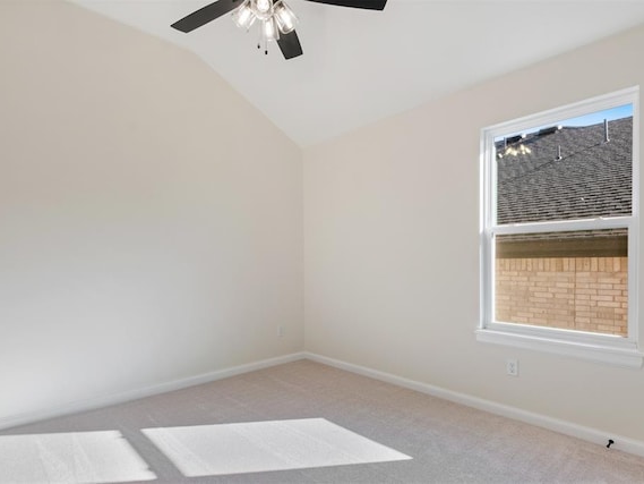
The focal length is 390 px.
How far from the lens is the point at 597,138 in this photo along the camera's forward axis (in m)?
2.42

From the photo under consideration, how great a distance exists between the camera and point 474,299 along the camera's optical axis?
114 inches

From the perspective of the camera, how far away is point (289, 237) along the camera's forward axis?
14.1 ft

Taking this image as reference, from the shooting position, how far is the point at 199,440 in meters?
2.44

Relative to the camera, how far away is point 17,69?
106 inches

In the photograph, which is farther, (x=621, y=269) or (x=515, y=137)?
(x=515, y=137)

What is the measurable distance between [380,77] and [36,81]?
2.53m

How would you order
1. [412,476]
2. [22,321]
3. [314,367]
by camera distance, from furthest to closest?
[314,367] → [22,321] → [412,476]

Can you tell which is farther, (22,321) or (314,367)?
(314,367)

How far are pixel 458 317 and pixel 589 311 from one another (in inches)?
33.2

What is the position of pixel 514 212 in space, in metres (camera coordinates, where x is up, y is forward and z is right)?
(0.21, 2.80, 1.38)

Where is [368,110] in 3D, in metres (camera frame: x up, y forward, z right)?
(1.18, 3.51, 0.42)

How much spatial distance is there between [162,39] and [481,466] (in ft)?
12.9

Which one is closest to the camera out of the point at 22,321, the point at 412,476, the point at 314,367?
the point at 412,476

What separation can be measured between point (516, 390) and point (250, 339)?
95.1 inches

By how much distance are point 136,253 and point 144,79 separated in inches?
57.3

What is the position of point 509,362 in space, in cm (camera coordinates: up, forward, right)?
(-83, 269, 130)

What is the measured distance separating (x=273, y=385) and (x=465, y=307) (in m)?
1.77

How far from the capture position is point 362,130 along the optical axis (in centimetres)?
373

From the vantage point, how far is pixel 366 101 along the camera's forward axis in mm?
3431

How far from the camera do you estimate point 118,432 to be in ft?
8.41

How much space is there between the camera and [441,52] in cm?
273

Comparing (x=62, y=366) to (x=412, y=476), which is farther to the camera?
(x=62, y=366)
